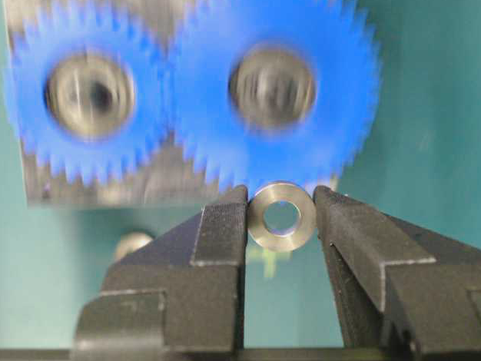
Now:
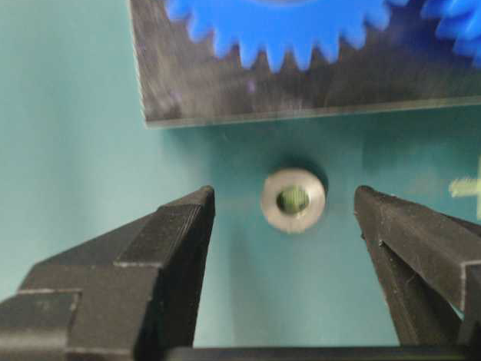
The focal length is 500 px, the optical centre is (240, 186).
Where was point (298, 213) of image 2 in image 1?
hidden
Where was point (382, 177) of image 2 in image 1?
hidden
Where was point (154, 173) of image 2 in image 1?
[43, 240]
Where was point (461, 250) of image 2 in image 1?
on the gripper
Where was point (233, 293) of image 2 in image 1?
hidden
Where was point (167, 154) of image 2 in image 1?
[53, 227]
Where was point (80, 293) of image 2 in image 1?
on the gripper
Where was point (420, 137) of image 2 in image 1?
hidden
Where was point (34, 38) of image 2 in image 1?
out of view
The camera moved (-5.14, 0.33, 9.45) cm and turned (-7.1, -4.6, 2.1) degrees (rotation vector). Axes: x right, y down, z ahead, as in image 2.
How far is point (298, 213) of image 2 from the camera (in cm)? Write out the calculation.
Match in image 1: hidden, so can't triangulate
Estimated depth ~ 18.5 cm
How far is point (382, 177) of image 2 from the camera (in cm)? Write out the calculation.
Match in image 1: hidden, so can't triangulate
Estimated depth ~ 18.0 cm
